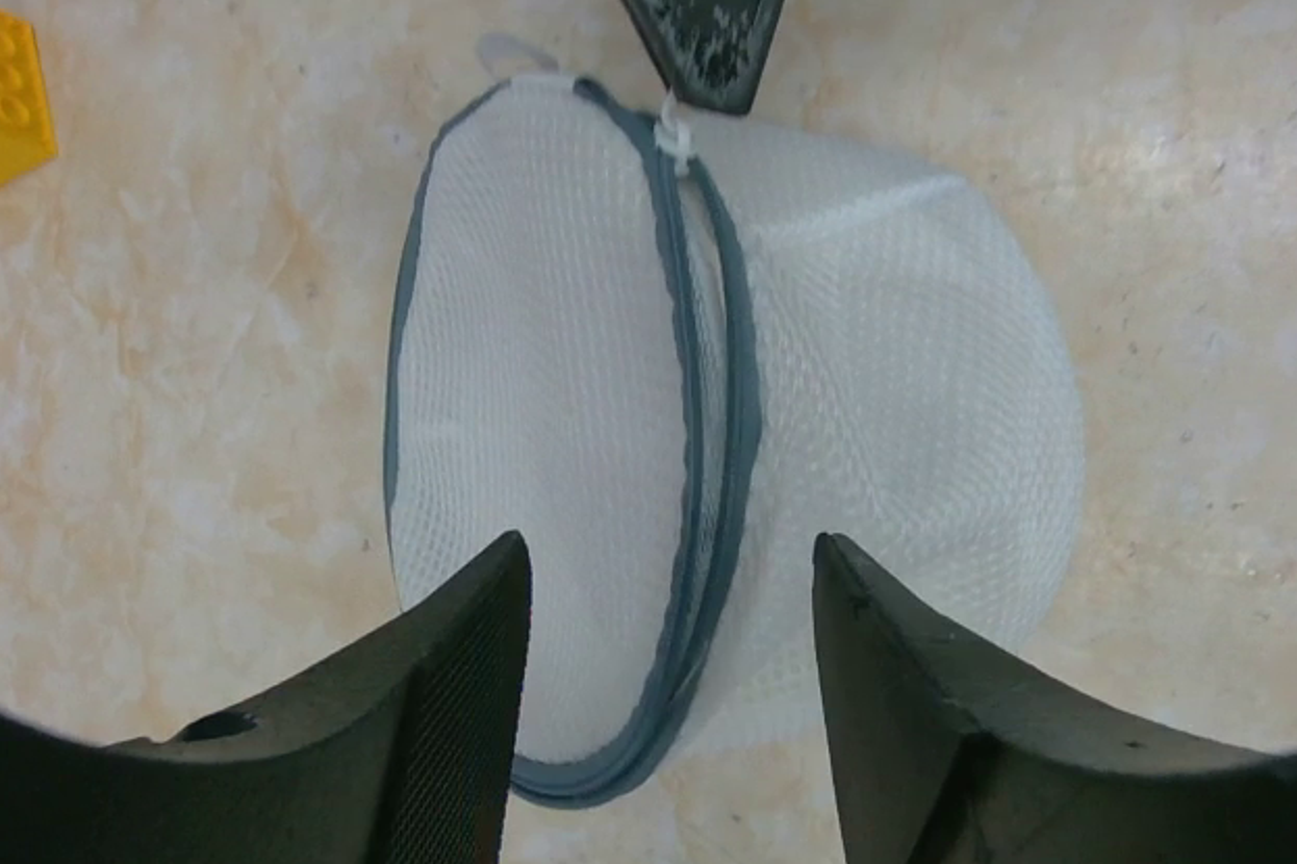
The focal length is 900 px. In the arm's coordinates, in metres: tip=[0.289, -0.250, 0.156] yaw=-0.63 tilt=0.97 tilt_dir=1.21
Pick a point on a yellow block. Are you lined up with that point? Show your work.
Yellow block: pixel (5, 140)
Where the gripper would land if it went straight down: (835, 527)
Error right in the picture ≈ -0.340 m
Error up in the picture ≈ 0.157 m
Picture right, in the arm's axes = (cos(yaw), sin(yaw)) = (cos(-0.63), sin(-0.63)) = (0.808, -0.589)
Picture up, in the arm's axes = (-sin(yaw), cos(yaw)) = (0.589, 0.808)
Move = error right * picture right + error up * picture up = -0.340 * (0.808, -0.589) + 0.157 * (0.589, 0.808) = (-0.182, 0.327) m
Target = tip + move = (0.289, -0.250) + (-0.182, 0.327) = (0.107, 0.077) m
Distance to move = sqrt((-0.182)^2 + 0.327^2) = 0.374 m
Lined up (within 0.02 m)? 0.374 >= 0.02, so no
